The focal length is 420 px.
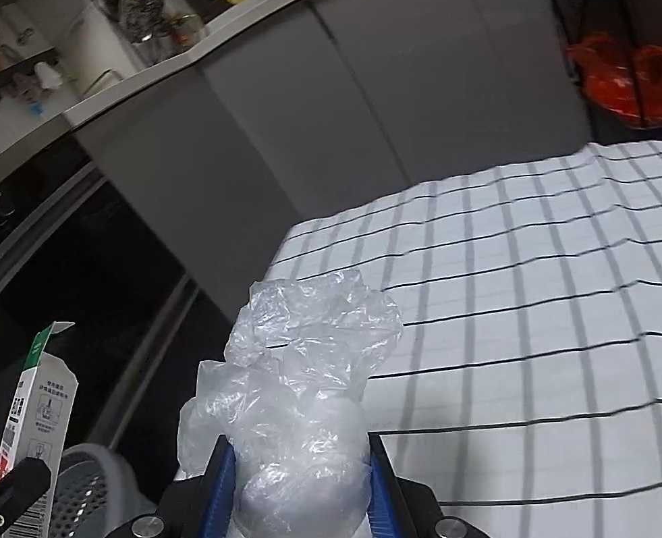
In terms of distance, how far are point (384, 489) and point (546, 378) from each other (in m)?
0.175

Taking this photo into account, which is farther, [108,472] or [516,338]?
[108,472]

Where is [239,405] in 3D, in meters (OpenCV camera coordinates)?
(-0.029, 0.043, 0.124)

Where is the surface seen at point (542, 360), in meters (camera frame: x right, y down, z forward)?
(0.132, 0.051, 0.229)

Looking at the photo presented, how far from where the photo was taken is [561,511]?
0.153 m

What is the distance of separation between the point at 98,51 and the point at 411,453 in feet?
5.111

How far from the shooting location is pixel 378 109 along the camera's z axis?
1.011 meters

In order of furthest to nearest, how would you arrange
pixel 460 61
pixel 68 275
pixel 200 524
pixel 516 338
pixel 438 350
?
pixel 460 61
pixel 68 275
pixel 438 350
pixel 516 338
pixel 200 524

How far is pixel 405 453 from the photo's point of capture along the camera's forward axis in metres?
0.225

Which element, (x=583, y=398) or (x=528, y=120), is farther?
(x=528, y=120)

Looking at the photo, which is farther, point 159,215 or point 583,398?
point 159,215

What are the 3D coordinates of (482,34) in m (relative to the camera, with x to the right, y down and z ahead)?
(0.357, -0.569, 0.819)

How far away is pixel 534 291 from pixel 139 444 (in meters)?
0.616

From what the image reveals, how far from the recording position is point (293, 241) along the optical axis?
1.712ft

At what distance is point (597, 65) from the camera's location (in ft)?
1.969

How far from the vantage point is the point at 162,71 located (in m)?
0.862

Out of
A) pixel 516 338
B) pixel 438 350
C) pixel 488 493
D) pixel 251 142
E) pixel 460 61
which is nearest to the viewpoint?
pixel 488 493

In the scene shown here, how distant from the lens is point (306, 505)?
0.099 m

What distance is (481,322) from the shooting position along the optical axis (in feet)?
0.913

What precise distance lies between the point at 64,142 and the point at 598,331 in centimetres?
78.1

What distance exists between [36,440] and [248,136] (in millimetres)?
1091

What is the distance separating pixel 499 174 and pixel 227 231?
0.677 metres

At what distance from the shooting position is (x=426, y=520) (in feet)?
0.245
